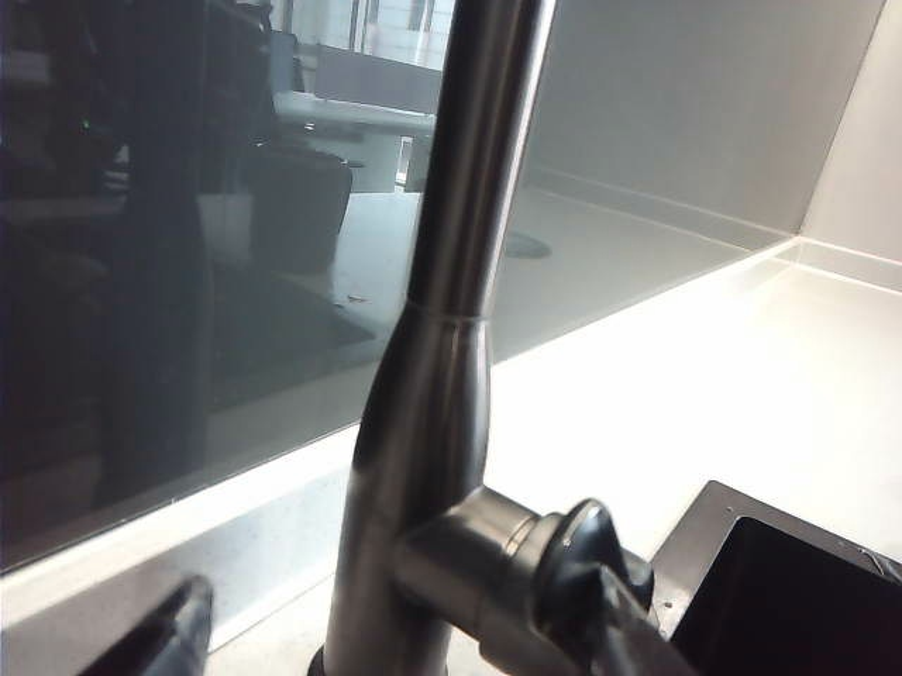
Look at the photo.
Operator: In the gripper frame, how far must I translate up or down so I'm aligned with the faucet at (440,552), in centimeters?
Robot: 6 centimeters down.
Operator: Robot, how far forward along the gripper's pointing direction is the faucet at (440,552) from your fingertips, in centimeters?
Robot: Approx. 6 centimeters.
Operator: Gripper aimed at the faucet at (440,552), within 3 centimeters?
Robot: Nope
